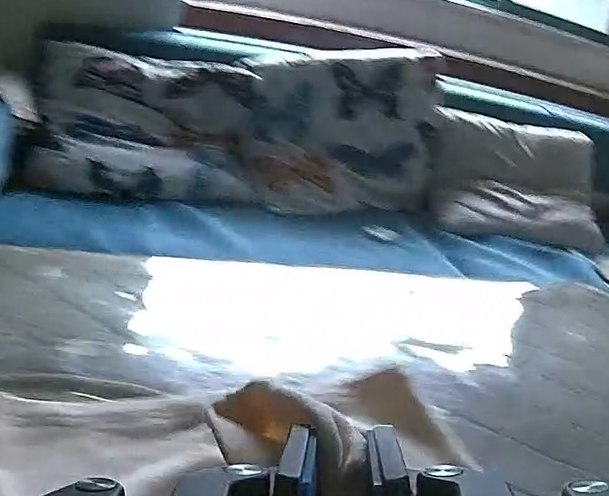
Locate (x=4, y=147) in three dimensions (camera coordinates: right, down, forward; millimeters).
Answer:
(-690, -234, 1438)

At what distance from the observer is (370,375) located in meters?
0.458

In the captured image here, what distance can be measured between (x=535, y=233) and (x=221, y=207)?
92.0 centimetres

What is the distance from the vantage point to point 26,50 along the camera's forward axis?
1.866 metres

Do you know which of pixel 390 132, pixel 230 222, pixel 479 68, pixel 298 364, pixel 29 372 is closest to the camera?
pixel 29 372

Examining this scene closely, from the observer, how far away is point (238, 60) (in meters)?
1.938

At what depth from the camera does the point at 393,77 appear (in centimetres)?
192.7

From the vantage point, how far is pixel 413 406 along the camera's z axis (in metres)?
0.438

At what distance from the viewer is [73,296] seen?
0.511 meters

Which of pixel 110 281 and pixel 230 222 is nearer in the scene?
pixel 110 281

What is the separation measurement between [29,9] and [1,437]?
182.4 cm

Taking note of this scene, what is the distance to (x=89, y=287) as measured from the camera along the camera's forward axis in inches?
20.81

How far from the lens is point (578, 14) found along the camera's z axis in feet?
9.705

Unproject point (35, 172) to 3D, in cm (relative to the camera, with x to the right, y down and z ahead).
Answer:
(-65.8, -18.7, 156.4)

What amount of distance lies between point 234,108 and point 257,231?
40.7 centimetres

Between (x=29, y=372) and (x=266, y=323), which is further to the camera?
(x=266, y=323)

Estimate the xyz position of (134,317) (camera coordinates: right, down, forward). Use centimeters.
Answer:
(-12.9, 5.2, 50.0)

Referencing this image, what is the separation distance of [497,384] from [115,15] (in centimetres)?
176.5

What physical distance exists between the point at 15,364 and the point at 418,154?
1.682 meters

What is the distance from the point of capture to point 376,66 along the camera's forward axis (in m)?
1.910

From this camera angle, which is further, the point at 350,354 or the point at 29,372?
the point at 350,354

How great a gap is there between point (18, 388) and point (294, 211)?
54.90 inches

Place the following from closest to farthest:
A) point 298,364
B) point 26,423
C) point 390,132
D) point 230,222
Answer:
point 26,423, point 298,364, point 230,222, point 390,132
